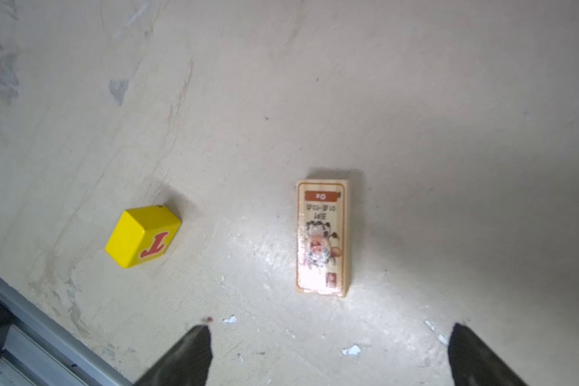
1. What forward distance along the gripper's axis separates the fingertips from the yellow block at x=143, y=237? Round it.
Roughly 3 in.
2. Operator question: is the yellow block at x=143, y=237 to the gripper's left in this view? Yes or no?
Yes.
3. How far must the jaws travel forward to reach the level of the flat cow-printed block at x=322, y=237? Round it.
Roughly 3 in.
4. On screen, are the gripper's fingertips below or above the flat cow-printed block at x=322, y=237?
Below.
